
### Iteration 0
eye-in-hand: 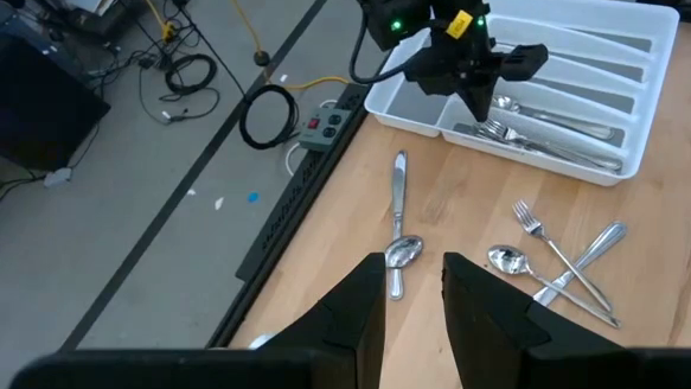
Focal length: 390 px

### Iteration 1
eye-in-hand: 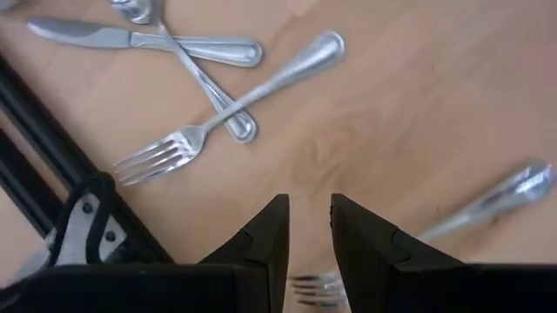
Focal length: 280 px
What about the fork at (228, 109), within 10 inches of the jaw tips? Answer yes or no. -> yes

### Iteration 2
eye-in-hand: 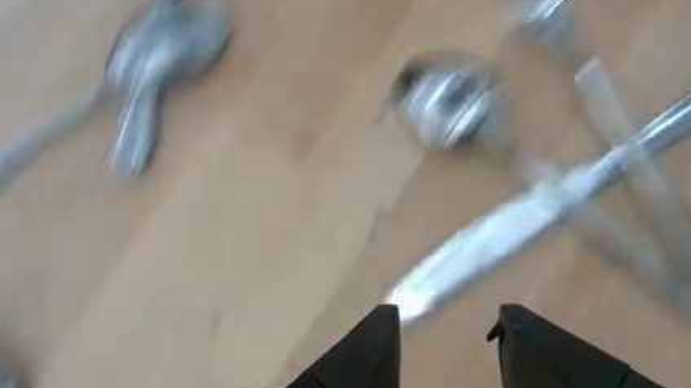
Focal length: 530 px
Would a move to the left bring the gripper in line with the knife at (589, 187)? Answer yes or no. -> no
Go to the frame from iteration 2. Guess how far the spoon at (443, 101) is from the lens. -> It's roughly 9.3 inches from the lens.

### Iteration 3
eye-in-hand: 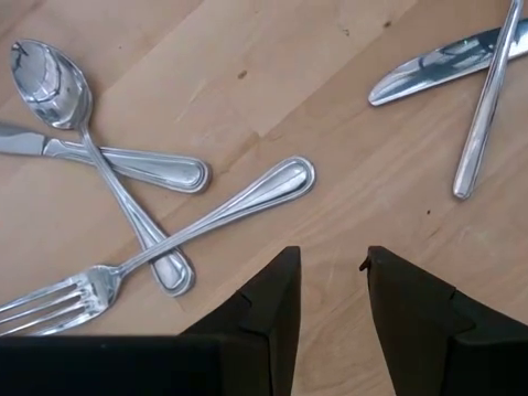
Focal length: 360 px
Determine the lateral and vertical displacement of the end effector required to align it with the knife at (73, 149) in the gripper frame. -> 5.7 inches left and 0.5 inches up to line up with the knife at (73, 149).
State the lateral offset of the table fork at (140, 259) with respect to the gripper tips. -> From here, 3.8 inches left.

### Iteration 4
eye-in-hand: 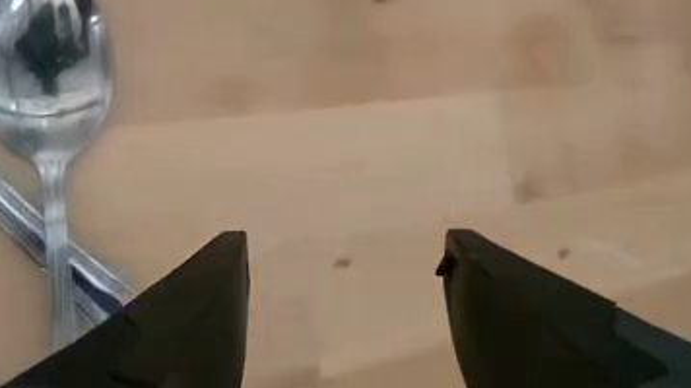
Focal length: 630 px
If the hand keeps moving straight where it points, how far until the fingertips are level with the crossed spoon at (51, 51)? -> About 3.0 inches.
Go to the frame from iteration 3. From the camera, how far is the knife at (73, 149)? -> Approximately 8.4 inches.
